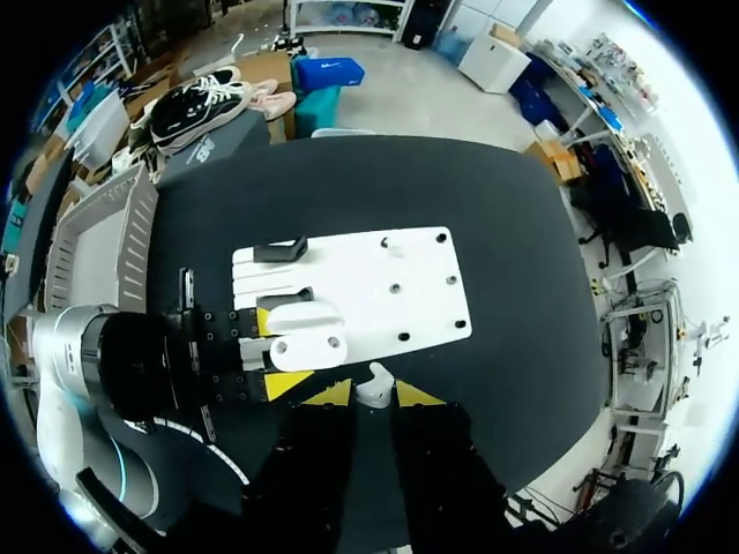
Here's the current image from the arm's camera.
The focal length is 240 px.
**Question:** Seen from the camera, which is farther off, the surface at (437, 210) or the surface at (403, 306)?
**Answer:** The farther one is the surface at (437, 210).

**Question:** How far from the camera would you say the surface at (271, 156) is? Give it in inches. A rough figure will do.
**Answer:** Approximately 13 inches.

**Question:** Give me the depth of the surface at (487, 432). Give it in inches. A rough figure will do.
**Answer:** Its depth is about 12 inches.

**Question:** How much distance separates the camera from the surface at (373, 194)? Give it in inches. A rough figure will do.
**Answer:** It's 13 inches away.

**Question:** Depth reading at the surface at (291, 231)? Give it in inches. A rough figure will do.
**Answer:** Somewhere near 12 inches.

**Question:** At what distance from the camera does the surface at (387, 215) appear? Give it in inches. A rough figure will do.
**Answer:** Maybe 13 inches.

